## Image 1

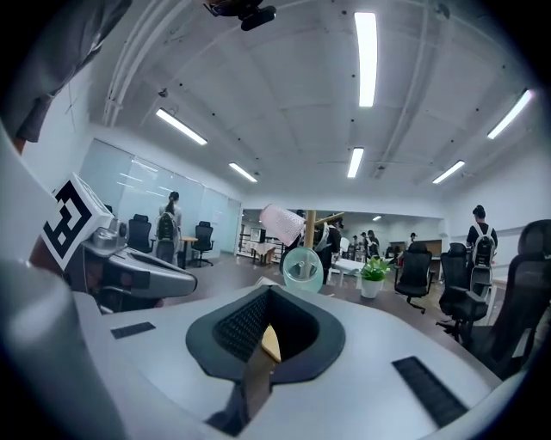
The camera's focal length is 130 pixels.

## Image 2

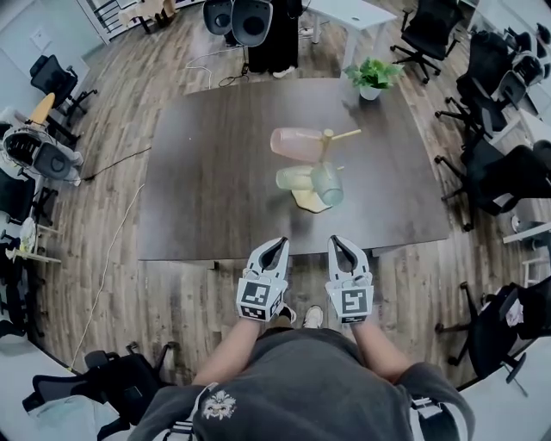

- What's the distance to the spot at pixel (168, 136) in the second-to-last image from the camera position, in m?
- 2.52 m
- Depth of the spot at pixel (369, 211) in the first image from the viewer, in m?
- 4.01 m
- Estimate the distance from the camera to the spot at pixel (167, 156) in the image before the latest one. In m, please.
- 2.65 m
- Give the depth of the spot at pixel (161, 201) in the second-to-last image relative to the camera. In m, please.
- 2.69 m
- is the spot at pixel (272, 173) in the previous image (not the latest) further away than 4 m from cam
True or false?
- true
